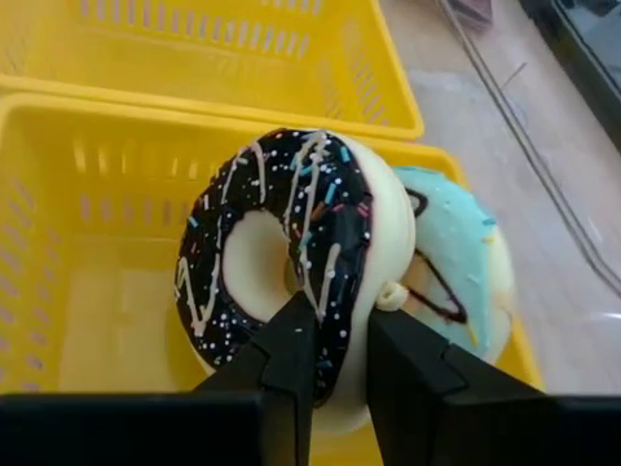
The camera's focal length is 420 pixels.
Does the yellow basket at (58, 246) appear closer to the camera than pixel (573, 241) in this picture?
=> Yes.
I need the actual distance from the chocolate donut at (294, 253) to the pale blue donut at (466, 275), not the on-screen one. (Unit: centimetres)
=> 5cm.
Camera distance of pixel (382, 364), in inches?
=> 3in.
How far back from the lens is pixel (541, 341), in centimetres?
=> 21cm.
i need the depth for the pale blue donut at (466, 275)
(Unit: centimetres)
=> 11cm.
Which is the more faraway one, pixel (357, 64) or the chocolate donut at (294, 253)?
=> Pixel (357, 64).
